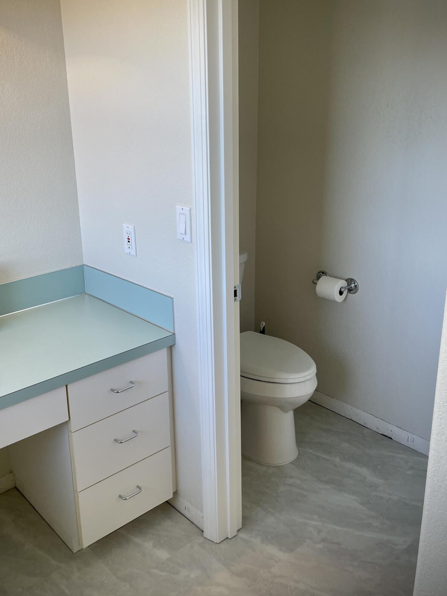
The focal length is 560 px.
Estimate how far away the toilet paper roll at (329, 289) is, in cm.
261.5
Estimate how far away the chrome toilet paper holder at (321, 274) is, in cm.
263.8
